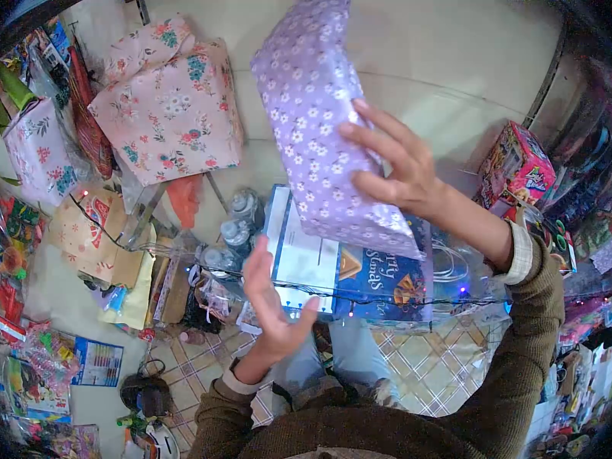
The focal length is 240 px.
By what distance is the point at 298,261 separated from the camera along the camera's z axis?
1.431 feet

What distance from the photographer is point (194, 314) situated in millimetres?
903

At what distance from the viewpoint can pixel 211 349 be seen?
1036 millimetres

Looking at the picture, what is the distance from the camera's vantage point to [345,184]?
19.3cm

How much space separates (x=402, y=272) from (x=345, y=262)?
121 mm

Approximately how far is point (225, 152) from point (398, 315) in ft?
1.419

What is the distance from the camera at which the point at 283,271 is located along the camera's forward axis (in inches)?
16.64

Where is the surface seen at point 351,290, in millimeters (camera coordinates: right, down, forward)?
(85, 114, 426)

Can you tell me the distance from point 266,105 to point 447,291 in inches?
20.94

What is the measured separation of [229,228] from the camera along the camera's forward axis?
496 mm

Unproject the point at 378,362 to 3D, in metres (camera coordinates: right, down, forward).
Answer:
(0.200, 0.364, 0.549)

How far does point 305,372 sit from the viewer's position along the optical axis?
53.2 cm

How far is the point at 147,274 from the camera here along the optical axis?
687 mm

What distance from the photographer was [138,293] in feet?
2.153

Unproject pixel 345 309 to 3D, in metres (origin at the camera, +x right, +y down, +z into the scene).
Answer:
(0.074, 0.148, 0.415)

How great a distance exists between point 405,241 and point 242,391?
0.325m
